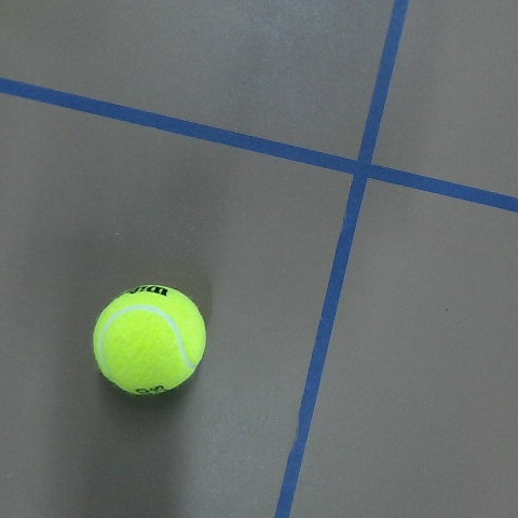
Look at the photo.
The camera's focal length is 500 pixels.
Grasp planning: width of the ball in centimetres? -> approx. 6.7 cm
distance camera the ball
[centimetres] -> approx. 28.9 cm
